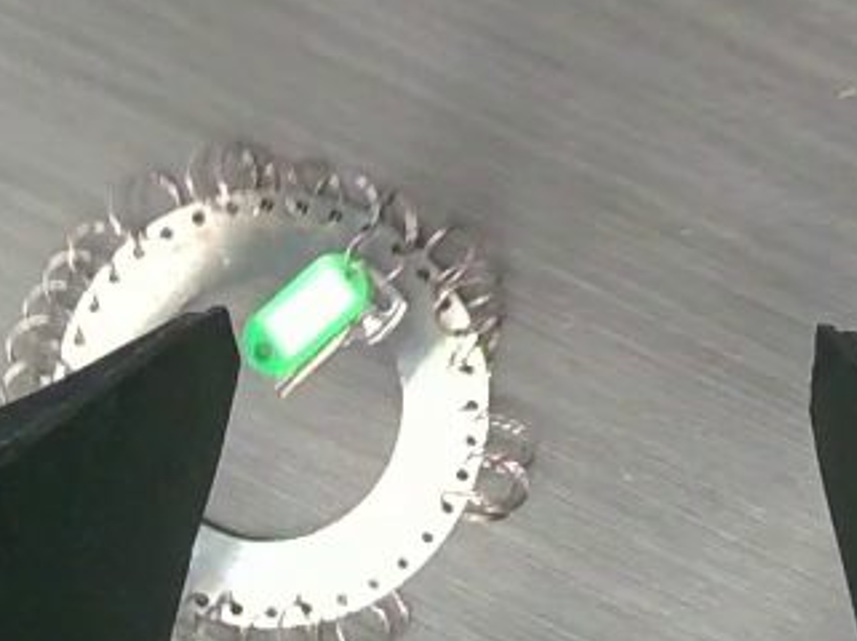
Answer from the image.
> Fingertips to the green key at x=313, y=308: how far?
About 19.4 cm from the green key at x=313, y=308.
